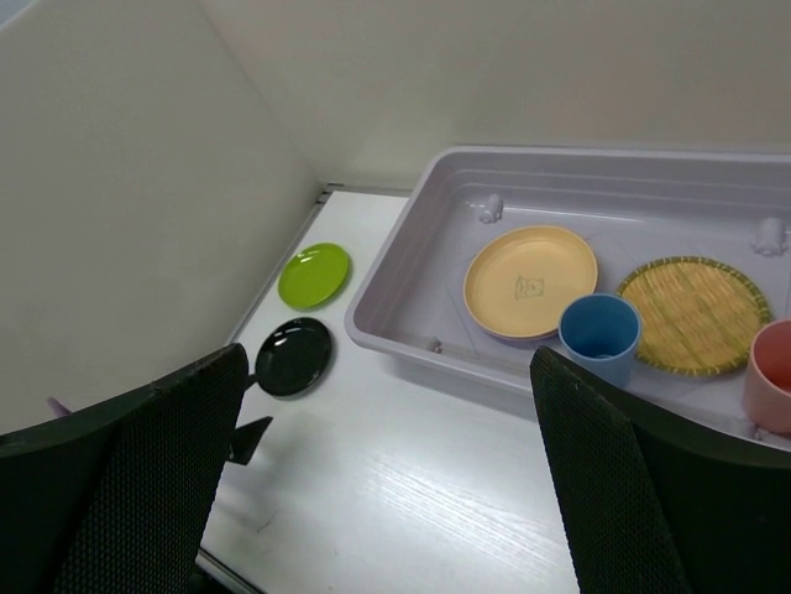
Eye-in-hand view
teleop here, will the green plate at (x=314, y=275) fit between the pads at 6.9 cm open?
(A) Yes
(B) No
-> (B)
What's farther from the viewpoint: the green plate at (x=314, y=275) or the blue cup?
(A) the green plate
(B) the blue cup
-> (A)
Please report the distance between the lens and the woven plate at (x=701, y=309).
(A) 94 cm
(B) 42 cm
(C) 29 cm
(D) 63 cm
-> (D)
